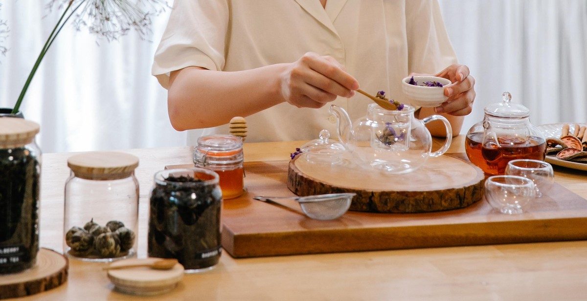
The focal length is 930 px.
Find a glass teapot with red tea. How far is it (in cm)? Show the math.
Pixel: (504, 137)
Edges: (467, 156), (530, 123)
Size in pixels = sqrt((530 - 467)^2 + (156 - 123)^2) = 71 px
Real size ≈ 10.2 cm
Depth = focal length * real size / size in pixels = 930 * 10.2 / 71 = 133.6 cm
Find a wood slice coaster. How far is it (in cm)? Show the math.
Pixel: (393, 189)
Edges: (287, 180), (481, 189)
Size in pixels = sqrt((481 - 287)^2 + (189 - 180)^2) = 194 px
Real size ≈ 24.8 cm
Depth = focal length * real size / size in pixels = 930 * 24.8 / 194 = 118.9 cm
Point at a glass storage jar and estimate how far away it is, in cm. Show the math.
Pixel: (101, 206)
Edges: (97, 260), (106, 151)
Size in pixels = sqrt((106 - 97)^2 + (260 - 151)^2) = 109 px
Real size ≈ 11.9 cm
Depth = focal length * real size / size in pixels = 930 * 11.9 / 109 = 101.5 cm
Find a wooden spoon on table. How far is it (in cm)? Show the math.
Pixel: (150, 265)
Edges: (103, 268), (176, 263)
Size in pixels = sqrt((176 - 103)^2 + (268 - 263)^2) = 73 px
Real size ≈ 7.6 cm
Depth = focal length * real size / size in pixels = 930 * 7.6 / 73 = 96.8 cm
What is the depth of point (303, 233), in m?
1.06
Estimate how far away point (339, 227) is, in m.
1.08
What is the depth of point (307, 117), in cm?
164.6
